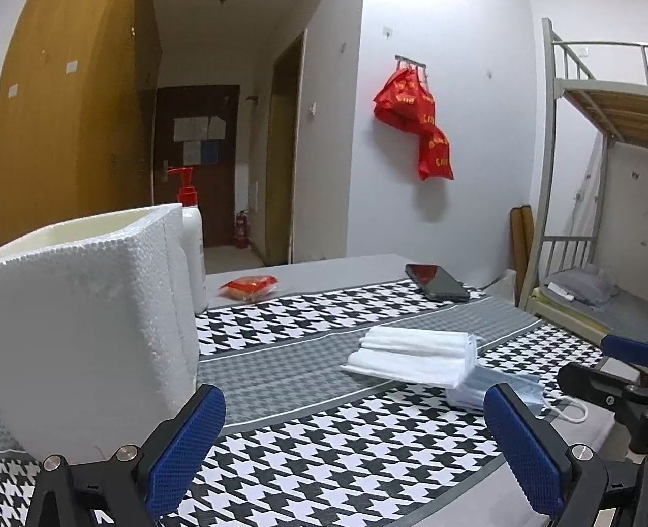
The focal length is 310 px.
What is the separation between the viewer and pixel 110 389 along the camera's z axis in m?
0.142

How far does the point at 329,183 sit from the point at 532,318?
1400 mm

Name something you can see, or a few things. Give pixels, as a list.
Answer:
- foam box [77,332]

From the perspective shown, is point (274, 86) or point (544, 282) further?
point (274, 86)

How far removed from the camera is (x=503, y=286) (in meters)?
1.930

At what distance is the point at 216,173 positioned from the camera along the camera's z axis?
3626 millimetres

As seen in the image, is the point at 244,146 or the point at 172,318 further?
the point at 244,146

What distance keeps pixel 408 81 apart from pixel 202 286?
56.25 inches

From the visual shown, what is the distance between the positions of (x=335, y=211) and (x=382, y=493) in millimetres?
1534

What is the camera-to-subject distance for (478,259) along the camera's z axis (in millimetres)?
1977

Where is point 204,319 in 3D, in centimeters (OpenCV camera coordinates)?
(-16.6, 7.3, 40.3)

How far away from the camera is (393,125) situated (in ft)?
4.647

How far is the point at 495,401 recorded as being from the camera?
9.0 cm

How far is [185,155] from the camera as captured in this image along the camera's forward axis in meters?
3.405

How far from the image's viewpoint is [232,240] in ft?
12.892

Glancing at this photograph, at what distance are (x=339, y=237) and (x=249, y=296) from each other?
1189 mm

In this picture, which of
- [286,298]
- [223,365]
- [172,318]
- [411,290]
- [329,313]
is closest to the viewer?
[172,318]

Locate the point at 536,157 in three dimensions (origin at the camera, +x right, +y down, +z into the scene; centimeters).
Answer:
(164.2, -89.2, 195.6)
